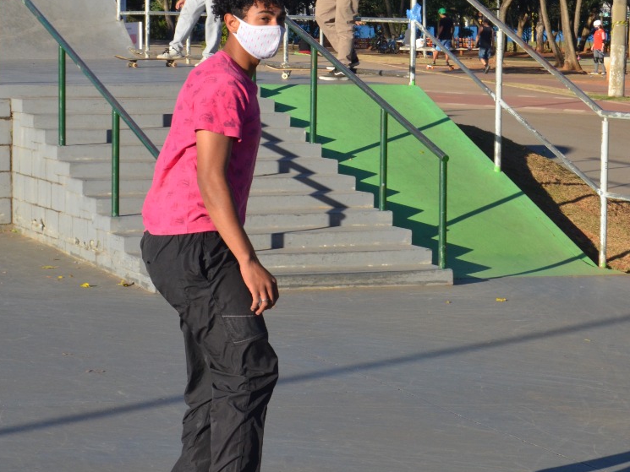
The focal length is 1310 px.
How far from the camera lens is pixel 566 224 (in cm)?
1131

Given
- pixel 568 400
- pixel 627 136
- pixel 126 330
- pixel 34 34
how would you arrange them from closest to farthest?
pixel 568 400
pixel 126 330
pixel 34 34
pixel 627 136

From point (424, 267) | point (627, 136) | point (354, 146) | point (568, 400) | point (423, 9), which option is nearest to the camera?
point (568, 400)

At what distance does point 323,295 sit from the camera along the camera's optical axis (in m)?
8.33

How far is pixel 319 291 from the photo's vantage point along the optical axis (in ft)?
27.7

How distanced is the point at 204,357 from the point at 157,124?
6.60m

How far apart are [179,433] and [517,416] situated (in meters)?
1.52

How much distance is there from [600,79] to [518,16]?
19206 millimetres

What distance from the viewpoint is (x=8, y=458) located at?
5.12m

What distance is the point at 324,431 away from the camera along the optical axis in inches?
219

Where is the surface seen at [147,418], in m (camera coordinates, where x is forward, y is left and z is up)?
(5.71, 0.72, -0.79)

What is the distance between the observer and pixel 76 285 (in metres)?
8.48

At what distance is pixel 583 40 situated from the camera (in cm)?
6800

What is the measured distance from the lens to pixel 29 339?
7.09 m

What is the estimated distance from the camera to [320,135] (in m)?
11.0

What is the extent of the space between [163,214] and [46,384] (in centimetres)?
249

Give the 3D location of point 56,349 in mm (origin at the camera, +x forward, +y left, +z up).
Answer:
(6879, 1346, -595)

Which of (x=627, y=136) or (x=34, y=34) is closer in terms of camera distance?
(x=34, y=34)

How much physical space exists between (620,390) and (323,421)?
1565 mm

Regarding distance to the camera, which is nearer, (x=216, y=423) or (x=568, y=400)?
(x=216, y=423)

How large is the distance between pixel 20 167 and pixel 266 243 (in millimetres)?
2583

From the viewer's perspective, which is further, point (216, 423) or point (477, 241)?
point (477, 241)

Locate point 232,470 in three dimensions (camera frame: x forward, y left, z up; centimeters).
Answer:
(391, 24, -70)
